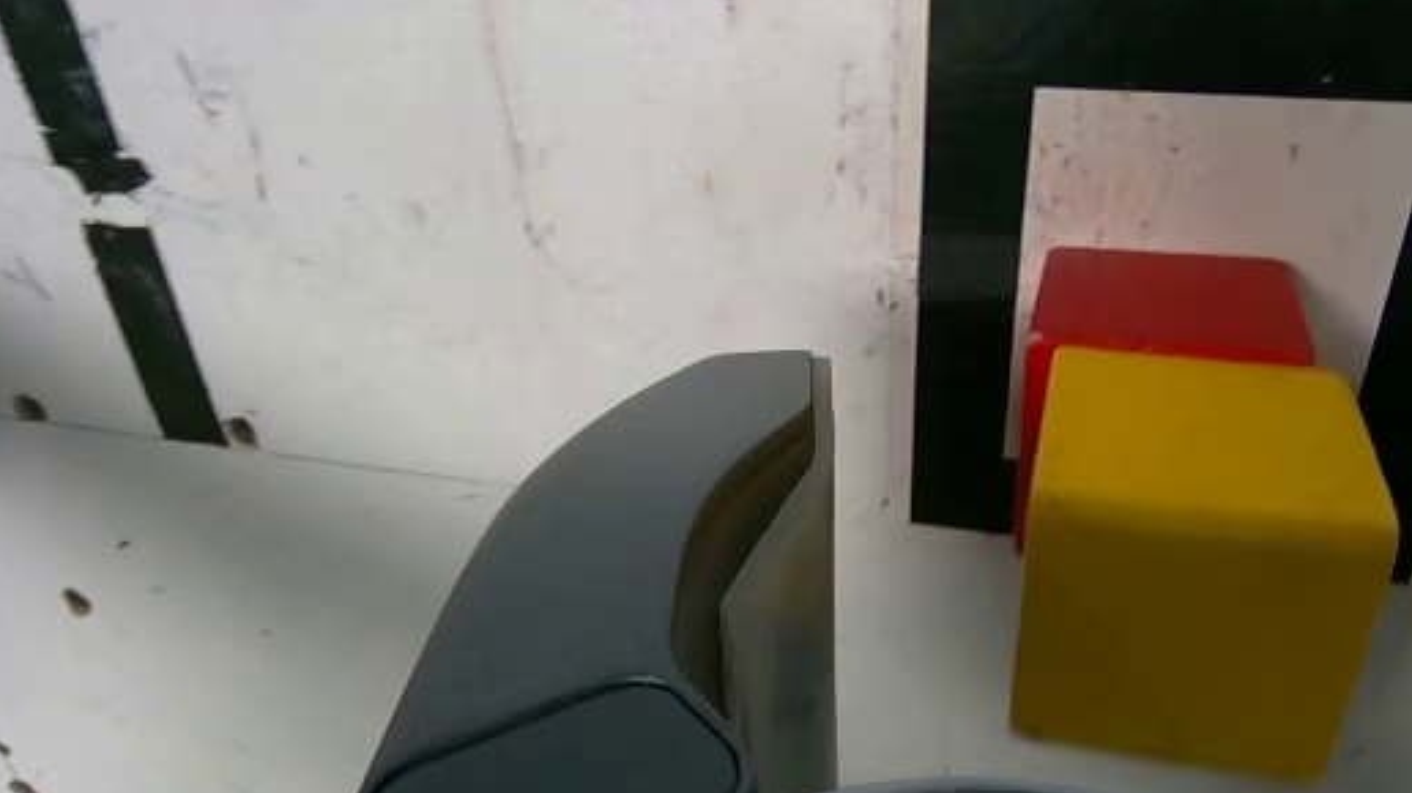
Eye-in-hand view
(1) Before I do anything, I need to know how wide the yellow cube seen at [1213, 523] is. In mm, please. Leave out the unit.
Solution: 39
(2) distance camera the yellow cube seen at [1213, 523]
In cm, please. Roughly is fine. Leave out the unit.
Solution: 12
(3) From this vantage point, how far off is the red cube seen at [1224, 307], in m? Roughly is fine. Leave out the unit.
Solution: 0.16
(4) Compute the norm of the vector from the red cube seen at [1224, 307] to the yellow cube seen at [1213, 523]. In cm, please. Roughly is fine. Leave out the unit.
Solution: 6
